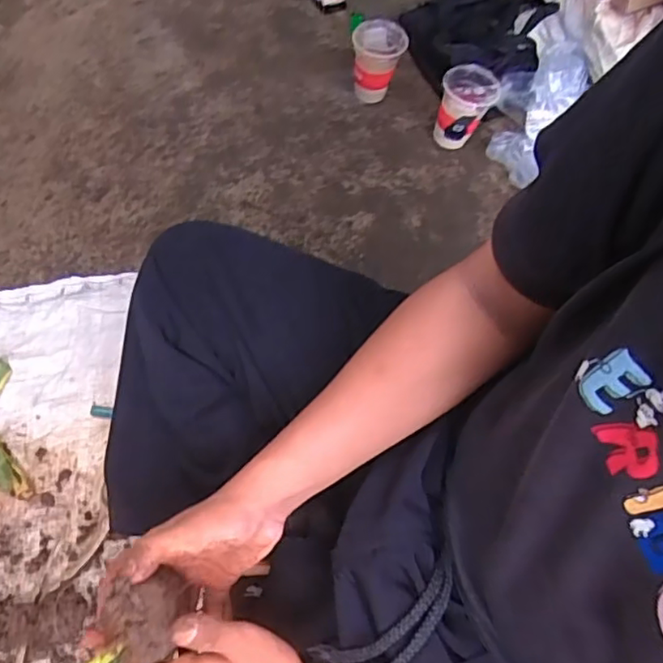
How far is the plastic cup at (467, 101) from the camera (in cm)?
101.7
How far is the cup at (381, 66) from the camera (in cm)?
106.3
